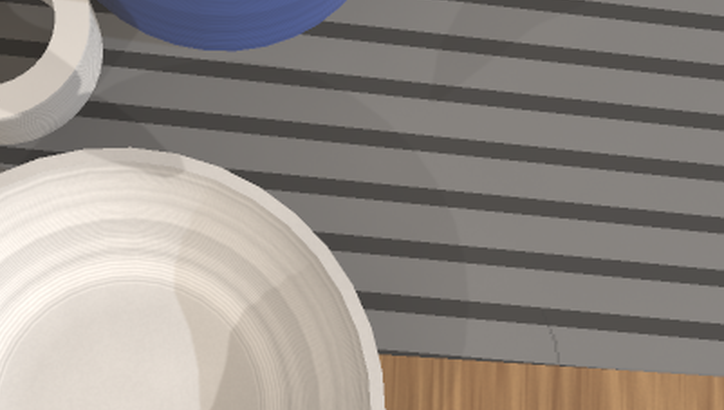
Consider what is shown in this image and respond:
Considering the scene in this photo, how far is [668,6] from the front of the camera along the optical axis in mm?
245

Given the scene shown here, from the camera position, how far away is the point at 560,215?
228 mm

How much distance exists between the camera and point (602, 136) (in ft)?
0.768

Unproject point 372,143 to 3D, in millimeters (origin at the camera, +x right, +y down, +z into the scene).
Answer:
(2, -15, 226)

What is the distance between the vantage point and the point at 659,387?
0.222m

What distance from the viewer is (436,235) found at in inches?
8.77

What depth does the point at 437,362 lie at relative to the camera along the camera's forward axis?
0.216 m

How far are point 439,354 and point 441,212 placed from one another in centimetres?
3.5

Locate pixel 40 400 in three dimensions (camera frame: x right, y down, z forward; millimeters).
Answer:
(-73, 44, 198)

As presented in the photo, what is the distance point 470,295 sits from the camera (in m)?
0.221

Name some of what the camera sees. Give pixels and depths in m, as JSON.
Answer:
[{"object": "bowl", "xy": [150, 378], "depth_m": 0.202}]

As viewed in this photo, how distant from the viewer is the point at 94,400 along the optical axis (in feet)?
0.654
